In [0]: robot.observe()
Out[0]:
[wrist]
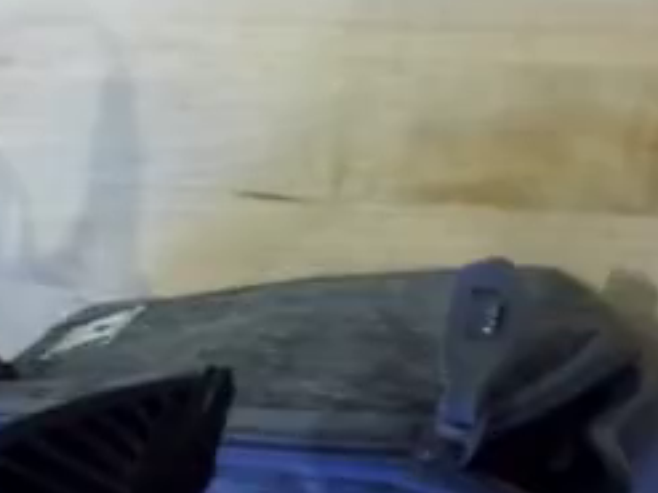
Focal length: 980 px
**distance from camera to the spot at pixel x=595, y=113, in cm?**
30.3 centimeters.

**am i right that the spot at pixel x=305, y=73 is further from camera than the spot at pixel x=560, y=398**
Yes.

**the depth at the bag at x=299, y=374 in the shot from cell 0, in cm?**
26.2 centimeters.

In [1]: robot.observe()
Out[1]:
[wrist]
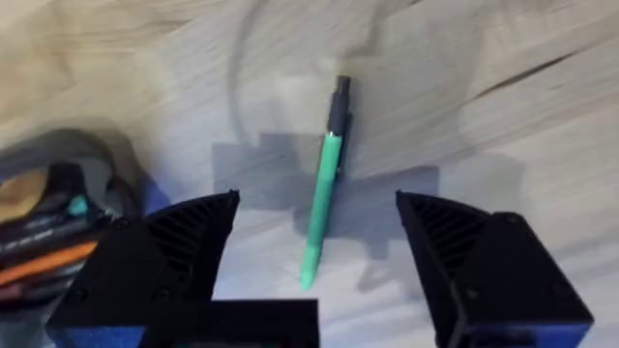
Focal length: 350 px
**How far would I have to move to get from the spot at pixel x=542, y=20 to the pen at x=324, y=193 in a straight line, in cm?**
14.9 centimeters.

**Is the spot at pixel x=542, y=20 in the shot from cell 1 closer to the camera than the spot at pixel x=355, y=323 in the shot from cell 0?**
Yes.

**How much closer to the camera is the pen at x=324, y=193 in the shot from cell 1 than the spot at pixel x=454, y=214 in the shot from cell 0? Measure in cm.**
10.8 centimeters.

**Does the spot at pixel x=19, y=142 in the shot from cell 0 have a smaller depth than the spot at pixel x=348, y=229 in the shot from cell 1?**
No.

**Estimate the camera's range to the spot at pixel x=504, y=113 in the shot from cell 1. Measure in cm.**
19.9 centimeters.

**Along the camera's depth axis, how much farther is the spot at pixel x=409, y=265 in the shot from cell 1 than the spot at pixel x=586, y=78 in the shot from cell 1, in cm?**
5.0 centimeters.

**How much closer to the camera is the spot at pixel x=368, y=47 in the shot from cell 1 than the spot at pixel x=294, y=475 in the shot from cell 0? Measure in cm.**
4.8 centimeters.

